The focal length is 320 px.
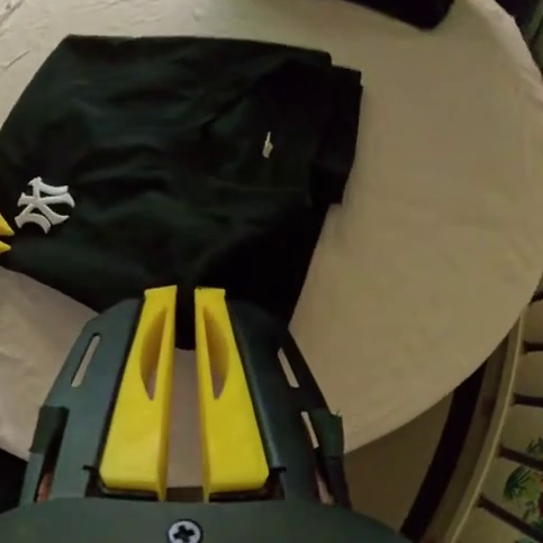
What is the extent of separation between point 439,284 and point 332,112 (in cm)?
16.6

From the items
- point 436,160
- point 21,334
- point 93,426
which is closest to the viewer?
point 93,426

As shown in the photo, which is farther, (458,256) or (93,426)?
(458,256)

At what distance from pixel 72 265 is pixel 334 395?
22.2 centimetres

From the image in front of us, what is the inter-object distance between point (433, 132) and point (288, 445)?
308 millimetres

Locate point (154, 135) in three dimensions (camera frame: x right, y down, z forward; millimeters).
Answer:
(-97, -122, 251)

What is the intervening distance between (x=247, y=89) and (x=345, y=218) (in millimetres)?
146

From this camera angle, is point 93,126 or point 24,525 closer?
point 24,525

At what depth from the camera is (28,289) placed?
0.738 ft

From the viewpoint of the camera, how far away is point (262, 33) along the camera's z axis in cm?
30.4

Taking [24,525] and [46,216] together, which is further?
[46,216]

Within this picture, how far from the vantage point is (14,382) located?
0.204m

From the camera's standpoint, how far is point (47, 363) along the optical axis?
21.0cm

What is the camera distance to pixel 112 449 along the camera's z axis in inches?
2.17

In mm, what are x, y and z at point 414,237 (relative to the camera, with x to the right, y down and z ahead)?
(115, -27, 245)

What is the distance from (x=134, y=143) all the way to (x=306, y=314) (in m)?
0.202

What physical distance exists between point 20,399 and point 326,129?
0.360m

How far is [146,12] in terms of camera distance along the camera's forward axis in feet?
1.054

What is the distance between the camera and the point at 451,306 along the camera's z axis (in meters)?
0.233

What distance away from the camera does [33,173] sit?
0.239 meters

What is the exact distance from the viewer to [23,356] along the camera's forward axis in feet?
0.689

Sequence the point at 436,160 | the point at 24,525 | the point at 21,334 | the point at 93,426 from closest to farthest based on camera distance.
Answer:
the point at 24,525 < the point at 93,426 < the point at 21,334 < the point at 436,160

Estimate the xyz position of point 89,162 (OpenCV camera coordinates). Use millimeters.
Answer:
(-158, -103, 242)
